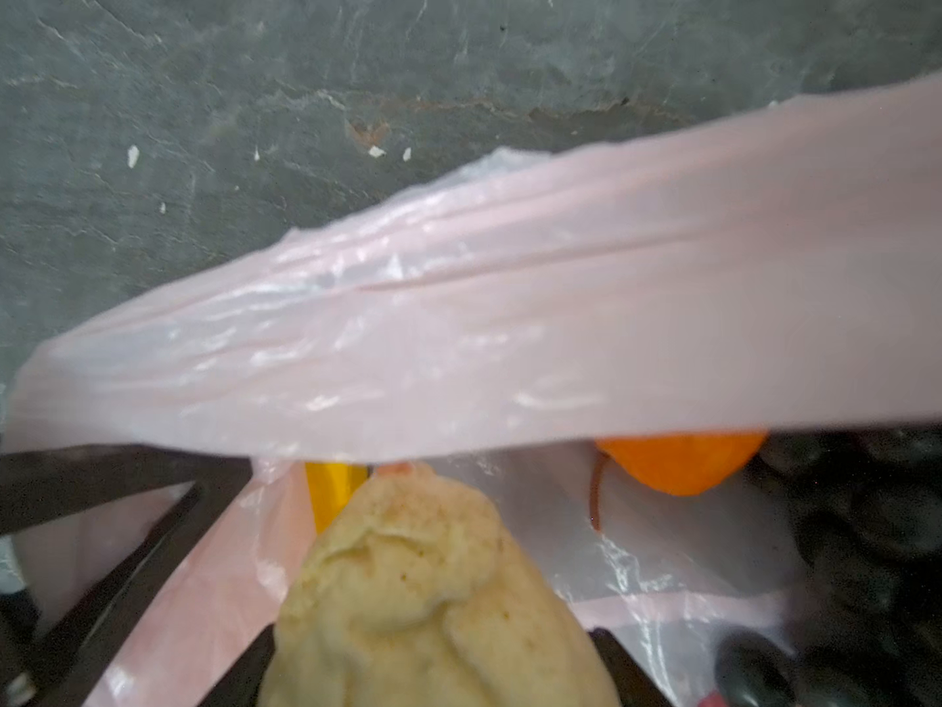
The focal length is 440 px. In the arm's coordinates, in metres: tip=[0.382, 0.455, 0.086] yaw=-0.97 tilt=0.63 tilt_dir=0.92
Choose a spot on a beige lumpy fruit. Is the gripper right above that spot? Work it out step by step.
Beige lumpy fruit: pixel (437, 649)
Going straight down, the gripper lands at: (435, 647)
Gap right in the picture ≈ 0.007 m
Gap up in the picture ≈ 0.011 m
Picture right, in the arm's axes = (cos(yaw), sin(yaw)) = (cos(-0.97), sin(-0.97)) = (0.565, -0.825)
Picture up, in the arm's axes = (-sin(yaw), cos(yaw)) = (0.825, 0.565)
Move = gap right · picture right + gap up · picture up = 0.007 · (0.565, -0.825) + 0.011 · (0.825, 0.565) = (0.013, 0.000) m
New position = tip + move = (0.382, 0.455) + (0.013, 0.000) = (0.395, 0.455) m
Distance to move = √(0.013² + 0.000²) = 0.013 m
Lined up (within 0.02 m)? 0.013 < 0.02, so yes
